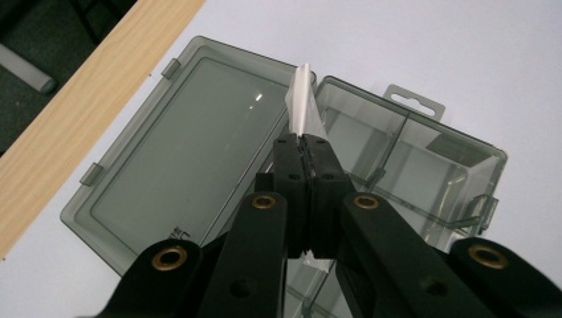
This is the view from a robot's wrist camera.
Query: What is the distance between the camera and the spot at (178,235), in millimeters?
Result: Roughly 215 mm.
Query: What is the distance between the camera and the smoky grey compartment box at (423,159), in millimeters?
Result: Roughly 224 mm.
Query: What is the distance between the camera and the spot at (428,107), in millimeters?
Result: Roughly 202 mm.
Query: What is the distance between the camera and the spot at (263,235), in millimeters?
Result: Roughly 62 mm.
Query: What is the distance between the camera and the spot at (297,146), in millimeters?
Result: Roughly 112 mm.
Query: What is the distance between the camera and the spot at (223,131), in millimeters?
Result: Roughly 243 mm.
